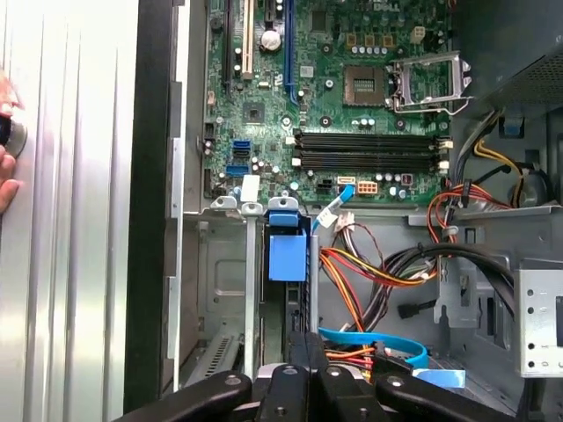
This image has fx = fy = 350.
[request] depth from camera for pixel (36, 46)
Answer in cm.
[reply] 36.9 centimetres
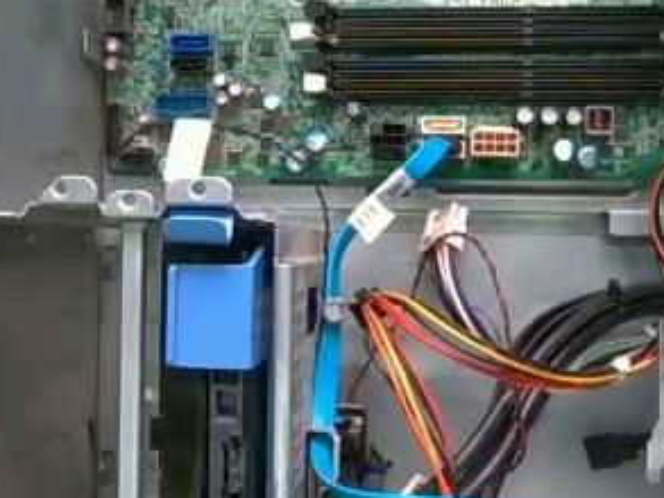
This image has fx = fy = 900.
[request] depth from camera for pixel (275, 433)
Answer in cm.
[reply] 23.4 centimetres
